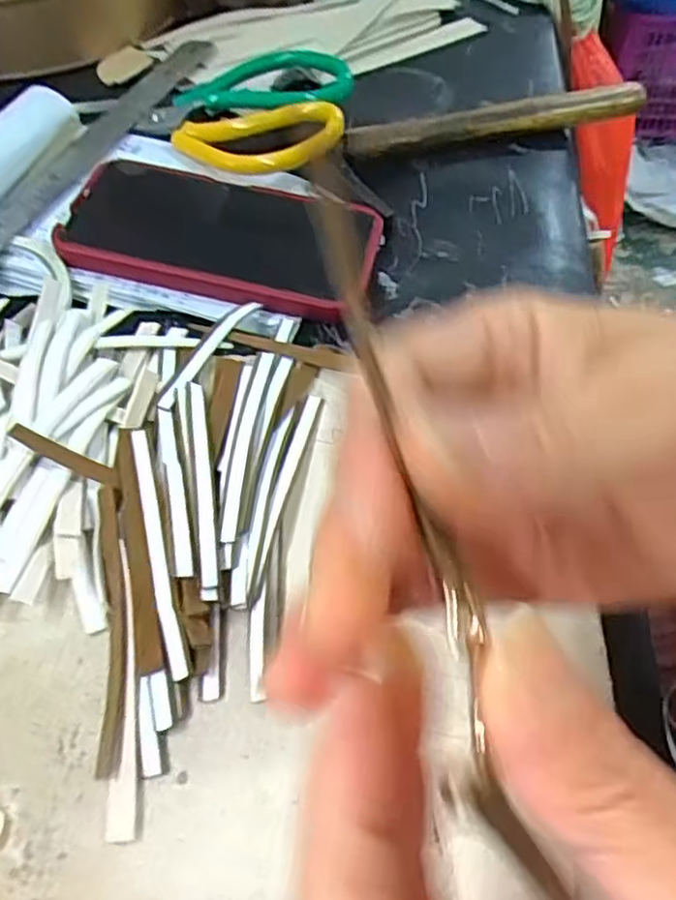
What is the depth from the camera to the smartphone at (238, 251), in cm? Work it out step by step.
Edges: (70, 211), (373, 267)
Physical span across the view ≈ 16.6 cm
Apparent span = √((373 − 70)² + (267 − 211)²) = 308 px
Focal length ≈ 710 px
Depth = focal length × physical span ÷ apparent span = 710 × 16.6 ÷ 308 = 38.3 cm
